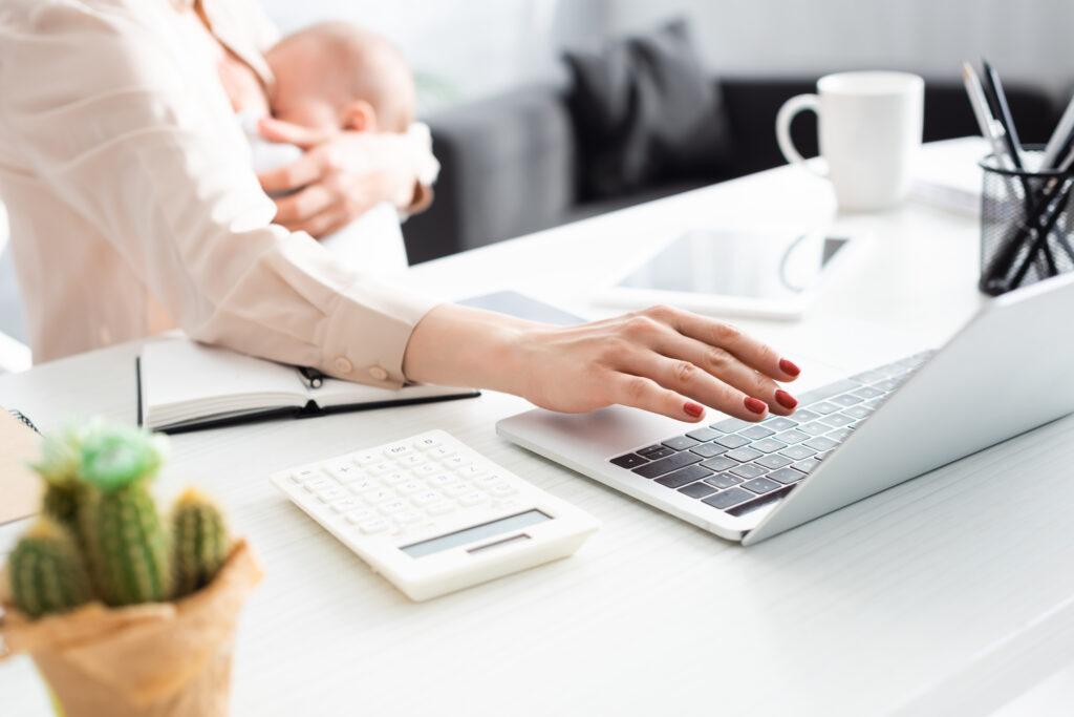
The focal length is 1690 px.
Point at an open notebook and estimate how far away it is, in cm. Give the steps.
Location: (251, 391)
Edge pixels: (141, 384), (476, 394)
Span in the image = √((476 - 141)² + (394 - 384)²) = 335 px
True span ≈ 20.2 cm
Distance = focal length × true span / span in the image = 1690 × 20.2 / 335 = 101.9 cm
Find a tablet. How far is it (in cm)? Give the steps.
Location: (732, 272)
Edge pixels: (597, 294), (844, 257)
Span in the image = √((844 - 597)² + (294 - 257)²) = 250 px
True span ≈ 18.0 cm
Distance = focal length × true span / span in the image = 1690 × 18.0 / 250 = 121.7 cm
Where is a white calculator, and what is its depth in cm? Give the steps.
Location: (436, 515)
Edge pixels: (272, 480), (594, 531)
Span in the image = √((594 - 272)² + (531 - 480)²) = 326 px
True span ≈ 16.5 cm
Distance = focal length × true span / span in the image = 1690 × 16.5 / 326 = 85.5 cm
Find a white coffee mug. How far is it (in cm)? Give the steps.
Location: (862, 134)
Edge pixels: (844, 72), (883, 208)
Span in the image = √((883 - 844)² + (208 - 72)²) = 141 px
True span ≈ 11.5 cm
Distance = focal length × true span / span in the image = 1690 × 11.5 / 141 = 137.8 cm
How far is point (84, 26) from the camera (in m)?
1.11
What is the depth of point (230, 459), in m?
0.96
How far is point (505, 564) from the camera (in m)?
0.83
